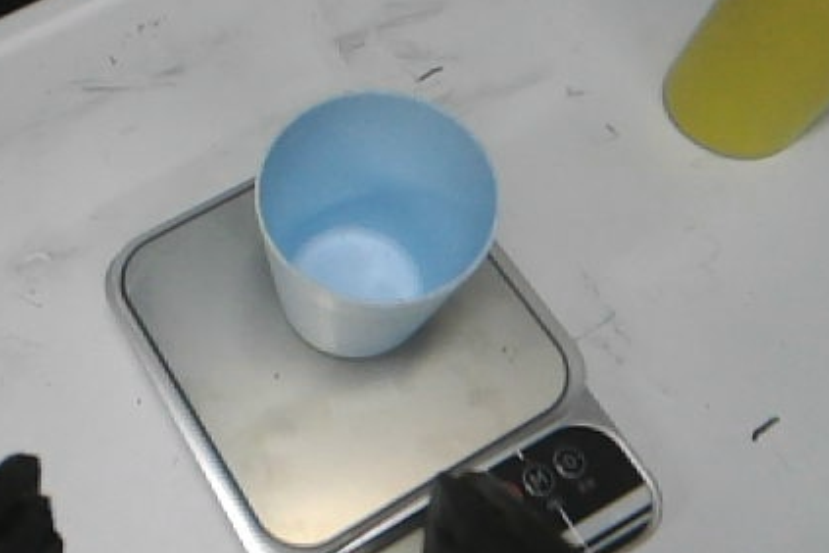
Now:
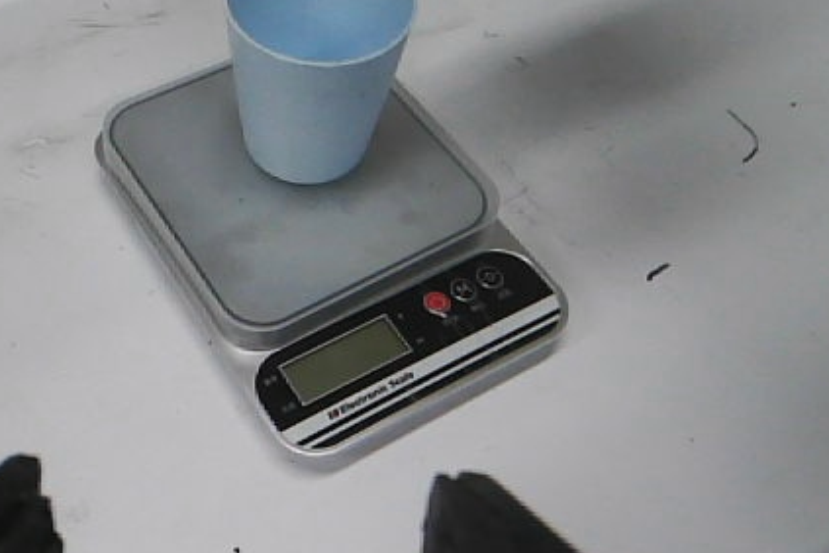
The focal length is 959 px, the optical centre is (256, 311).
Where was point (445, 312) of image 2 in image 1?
hidden
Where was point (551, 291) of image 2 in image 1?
[642, 479]
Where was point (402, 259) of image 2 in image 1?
[468, 455]
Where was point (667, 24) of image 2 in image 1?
hidden
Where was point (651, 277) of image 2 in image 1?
[757, 436]
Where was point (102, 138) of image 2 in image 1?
[113, 281]
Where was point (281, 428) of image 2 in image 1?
out of view
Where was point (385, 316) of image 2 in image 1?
hidden
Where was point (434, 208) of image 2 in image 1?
[506, 382]
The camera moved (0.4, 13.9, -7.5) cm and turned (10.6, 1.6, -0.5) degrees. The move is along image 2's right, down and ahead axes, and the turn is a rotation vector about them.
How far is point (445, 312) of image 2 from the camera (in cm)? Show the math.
Match in image 1: hidden, so can't triangulate
Estimated depth ≈ 41.4 cm
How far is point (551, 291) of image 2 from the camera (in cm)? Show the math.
Match in image 1: (642, 479)
Lens distortion: small
Corrected for the turn = (642, 479) rotated by (-10.6, -1.6, 0.5) degrees = (628, 671)
Parallax in y = 671 − 291 = 380 px
Pixels from centre = 671 − 311 = 360 px
Depth = (focal length × move down − pixels from centre × move ahead) ÷ parallax = (959 × 13.9 − 360 × (-7.5)) ÷ 380 = (13330.1 − (-2700)) ÷ 380 = 16030.1 ÷ 380 = 42.2 cm
